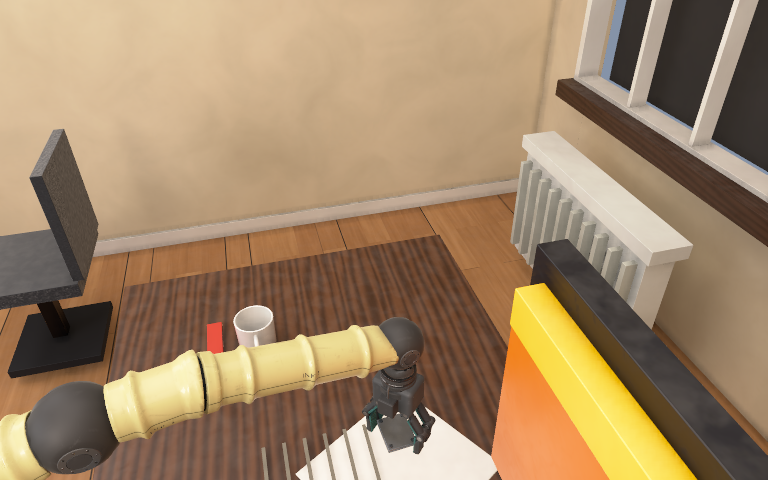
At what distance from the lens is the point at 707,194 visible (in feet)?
6.646

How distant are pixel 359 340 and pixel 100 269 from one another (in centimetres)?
261.5

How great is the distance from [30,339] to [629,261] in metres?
2.489

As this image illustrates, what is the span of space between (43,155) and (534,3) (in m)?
2.415

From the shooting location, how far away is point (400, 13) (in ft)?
9.366

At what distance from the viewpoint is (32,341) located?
2.493 meters

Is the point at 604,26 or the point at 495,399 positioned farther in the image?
the point at 604,26

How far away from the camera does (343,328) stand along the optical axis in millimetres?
1561

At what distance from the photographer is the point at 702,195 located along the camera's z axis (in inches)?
80.67

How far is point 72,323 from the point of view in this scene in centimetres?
258.3

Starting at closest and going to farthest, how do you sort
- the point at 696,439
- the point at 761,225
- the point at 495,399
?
the point at 696,439, the point at 495,399, the point at 761,225

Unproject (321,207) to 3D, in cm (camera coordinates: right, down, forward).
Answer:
(-36.7, -19.1, 336.1)

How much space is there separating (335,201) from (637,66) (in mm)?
1733

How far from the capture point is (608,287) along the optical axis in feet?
2.446

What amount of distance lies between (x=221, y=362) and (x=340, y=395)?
62.3cm

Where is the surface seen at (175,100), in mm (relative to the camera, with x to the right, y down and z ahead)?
(-1023, -685, 2809)

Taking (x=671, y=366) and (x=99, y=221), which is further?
(x=99, y=221)

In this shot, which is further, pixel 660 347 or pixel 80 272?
pixel 80 272

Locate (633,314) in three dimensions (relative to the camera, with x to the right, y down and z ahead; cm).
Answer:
(30.7, 9.2, 70.3)

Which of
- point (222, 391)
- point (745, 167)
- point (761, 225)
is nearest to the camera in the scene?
point (222, 391)

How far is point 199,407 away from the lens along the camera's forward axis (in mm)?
765

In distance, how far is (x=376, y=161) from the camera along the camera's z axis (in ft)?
10.789

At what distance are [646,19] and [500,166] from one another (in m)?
1.203
